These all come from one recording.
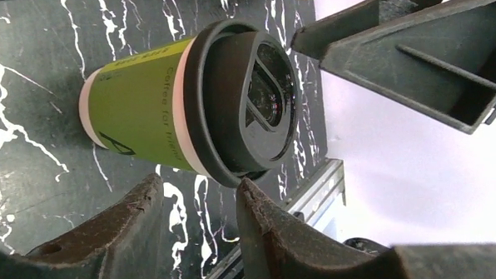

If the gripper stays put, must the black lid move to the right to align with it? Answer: No.
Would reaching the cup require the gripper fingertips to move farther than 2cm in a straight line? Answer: Yes.
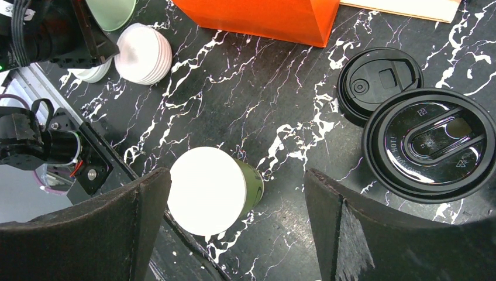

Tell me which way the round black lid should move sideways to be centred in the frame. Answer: left
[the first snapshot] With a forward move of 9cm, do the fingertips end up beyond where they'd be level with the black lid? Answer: Yes.
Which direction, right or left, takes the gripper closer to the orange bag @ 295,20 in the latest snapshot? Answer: right
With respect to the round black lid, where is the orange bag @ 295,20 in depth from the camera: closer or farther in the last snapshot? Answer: farther
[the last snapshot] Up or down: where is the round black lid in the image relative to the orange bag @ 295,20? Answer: down
